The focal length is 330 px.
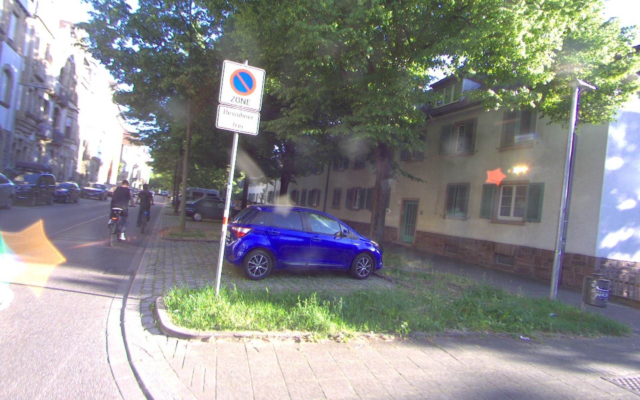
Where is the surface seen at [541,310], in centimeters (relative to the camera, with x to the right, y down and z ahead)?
(424, 189, 635)

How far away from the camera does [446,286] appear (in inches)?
314

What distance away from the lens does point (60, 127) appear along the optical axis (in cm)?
3138

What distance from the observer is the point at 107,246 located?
28.7 feet

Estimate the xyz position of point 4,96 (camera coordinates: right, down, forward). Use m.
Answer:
(-20.29, -6.94, 21.05)

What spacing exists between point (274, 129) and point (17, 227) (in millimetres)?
8794

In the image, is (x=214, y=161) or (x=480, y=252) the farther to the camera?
(x=214, y=161)

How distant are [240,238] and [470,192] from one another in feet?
36.6

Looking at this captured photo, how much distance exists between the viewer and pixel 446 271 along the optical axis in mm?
10988

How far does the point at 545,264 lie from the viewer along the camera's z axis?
11.1 m

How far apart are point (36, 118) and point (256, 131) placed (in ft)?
96.6

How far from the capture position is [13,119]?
855 inches

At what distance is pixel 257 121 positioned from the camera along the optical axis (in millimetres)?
4818

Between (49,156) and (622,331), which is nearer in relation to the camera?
(622,331)

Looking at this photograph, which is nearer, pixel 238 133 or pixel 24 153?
pixel 238 133

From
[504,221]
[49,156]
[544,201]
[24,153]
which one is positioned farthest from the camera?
[49,156]

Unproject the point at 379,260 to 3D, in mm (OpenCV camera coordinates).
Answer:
(1385, 1190, 7859)

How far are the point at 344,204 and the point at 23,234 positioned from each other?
1798 centimetres

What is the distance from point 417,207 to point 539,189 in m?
6.37

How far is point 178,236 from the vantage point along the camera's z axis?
11942mm

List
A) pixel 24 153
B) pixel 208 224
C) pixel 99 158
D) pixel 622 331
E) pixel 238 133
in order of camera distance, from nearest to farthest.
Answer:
1. pixel 238 133
2. pixel 622 331
3. pixel 208 224
4. pixel 24 153
5. pixel 99 158

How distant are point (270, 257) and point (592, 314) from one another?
277 inches

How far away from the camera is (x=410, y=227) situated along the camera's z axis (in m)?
17.6
